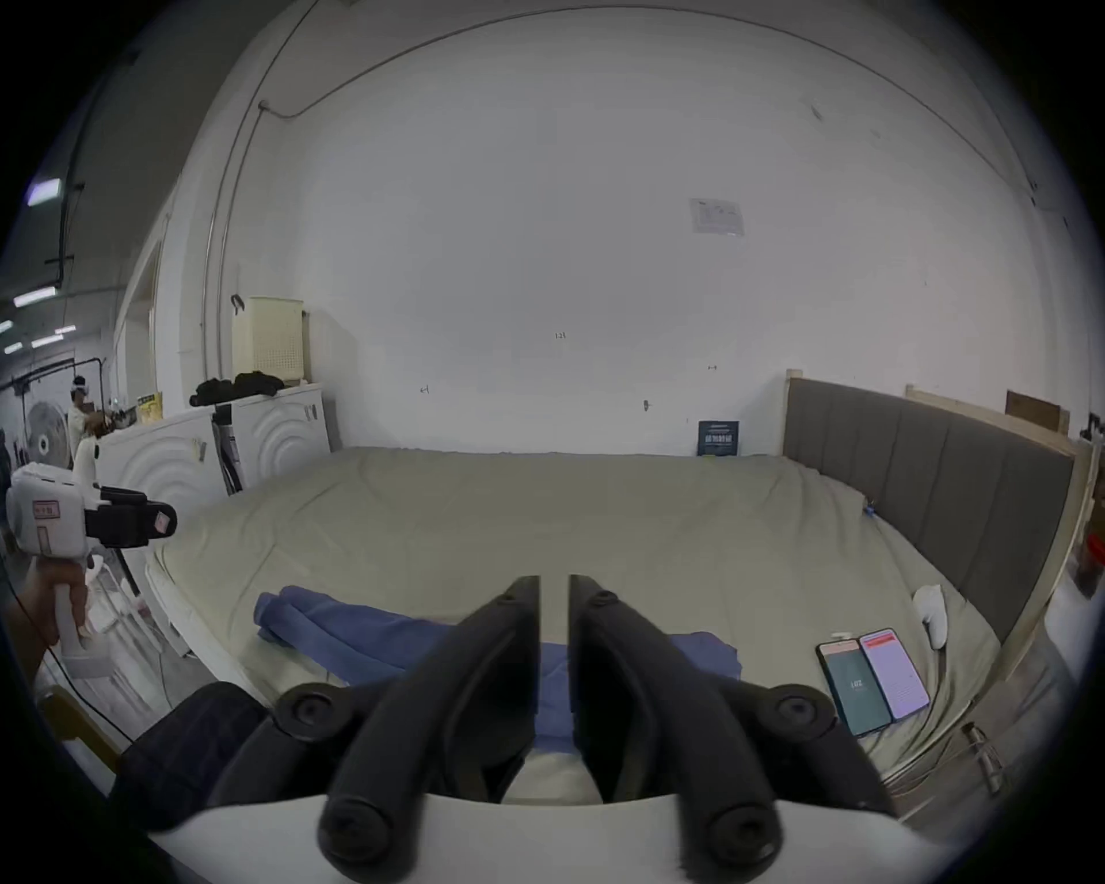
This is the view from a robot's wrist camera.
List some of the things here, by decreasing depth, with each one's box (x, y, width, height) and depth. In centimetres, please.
1. dark blue box: [697, 421, 42, 35], 125.4 cm
2. white cabinet: [230, 384, 100, 105], 118.1 cm
3. blue cloth: [254, 585, 487, 168], 33.3 cm

